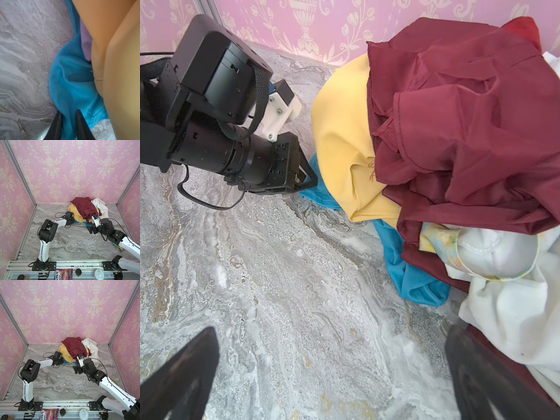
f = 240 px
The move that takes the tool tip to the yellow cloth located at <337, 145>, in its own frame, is 1.5 cm to the right, 1.3 cm up and 24.6 cm forward.
